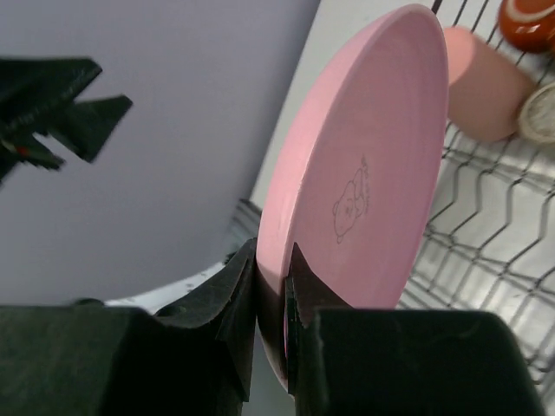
Prompt: What's the camera depth reading for the surface at (102, 186)?
Response: 65.8 cm

Prompt: In three-dimensional space, how far apart are the plate at (364, 173) and the surface at (424, 290)?
Response: 32.8 cm

Prompt: Could you figure out which of the plate at (364, 173) and the surface at (463, 287) is farther away?
Response: the surface at (463, 287)

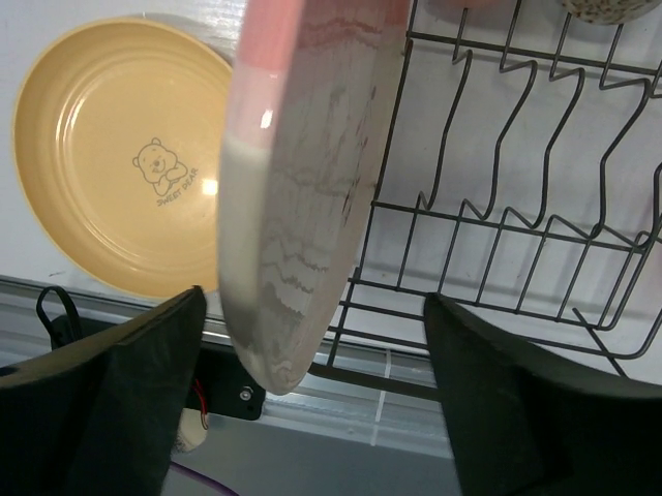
Prompt: What's the camera depth reading for the yellow-orange plate at (115, 197)?
Response: 32.1 cm

Prompt: In three-dimensional space, how far apart are the surface at (246, 151) and the yellow-orange plate at (115, 197)?
Response: 28.8 cm

